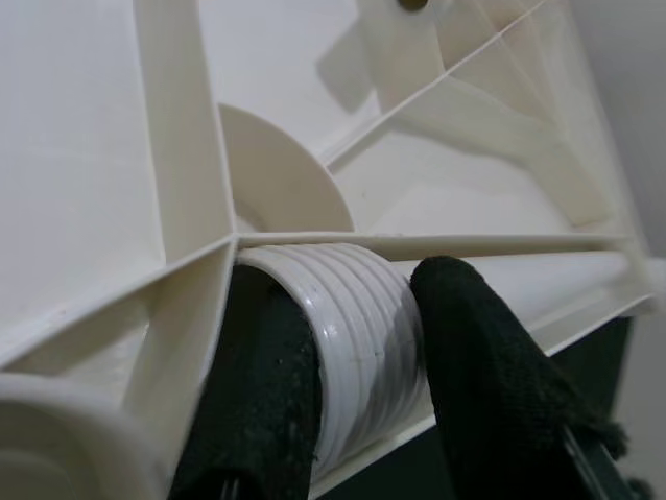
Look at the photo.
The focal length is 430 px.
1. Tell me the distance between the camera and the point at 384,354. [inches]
3.2
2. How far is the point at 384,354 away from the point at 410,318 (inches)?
0.3
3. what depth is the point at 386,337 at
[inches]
3.1
